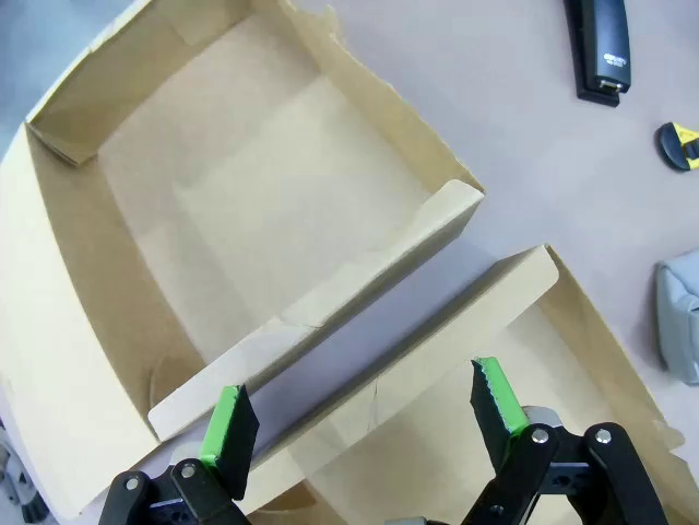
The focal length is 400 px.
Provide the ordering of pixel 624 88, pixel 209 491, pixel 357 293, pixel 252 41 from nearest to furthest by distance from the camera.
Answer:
1. pixel 209 491
2. pixel 357 293
3. pixel 624 88
4. pixel 252 41

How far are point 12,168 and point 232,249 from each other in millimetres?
181

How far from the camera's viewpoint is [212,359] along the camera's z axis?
25.2 centimetres

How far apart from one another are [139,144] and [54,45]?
0.863 feet

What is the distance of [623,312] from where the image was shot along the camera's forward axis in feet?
0.71

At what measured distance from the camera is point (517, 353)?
0.23m

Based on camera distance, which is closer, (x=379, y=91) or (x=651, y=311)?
(x=379, y=91)

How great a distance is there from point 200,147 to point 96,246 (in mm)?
103

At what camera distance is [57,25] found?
1.087 feet

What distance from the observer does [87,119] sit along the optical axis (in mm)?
243

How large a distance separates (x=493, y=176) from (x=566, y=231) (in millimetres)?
59

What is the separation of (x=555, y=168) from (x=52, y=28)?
22.68 inches

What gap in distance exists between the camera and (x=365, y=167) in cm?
24.7

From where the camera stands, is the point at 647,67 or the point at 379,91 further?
the point at 647,67

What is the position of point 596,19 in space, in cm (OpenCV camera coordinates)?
(17.5, -17.5, 20.0)

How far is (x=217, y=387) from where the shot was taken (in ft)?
0.51

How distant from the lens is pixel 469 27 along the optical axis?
0.25 m

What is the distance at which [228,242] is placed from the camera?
0.843ft

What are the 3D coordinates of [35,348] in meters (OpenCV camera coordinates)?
(-0.191, 0.049, 0.184)

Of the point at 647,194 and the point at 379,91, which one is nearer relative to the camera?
the point at 379,91

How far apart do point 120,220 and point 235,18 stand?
0.591 ft

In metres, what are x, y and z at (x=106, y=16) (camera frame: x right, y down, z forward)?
(-0.270, -0.279, 0.316)

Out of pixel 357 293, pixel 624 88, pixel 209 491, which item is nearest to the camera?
pixel 209 491
